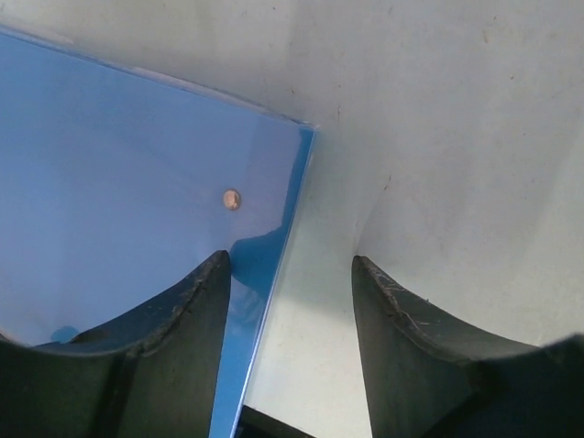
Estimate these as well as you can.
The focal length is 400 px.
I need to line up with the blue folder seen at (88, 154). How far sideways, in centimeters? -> 9.5 cm to the left, roughly.
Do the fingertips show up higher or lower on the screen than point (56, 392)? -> The fingertips are higher in the picture.
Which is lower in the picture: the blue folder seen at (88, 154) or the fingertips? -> The fingertips are lower in the picture.
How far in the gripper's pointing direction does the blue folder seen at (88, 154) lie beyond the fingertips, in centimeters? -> I'd say 5.8 cm.
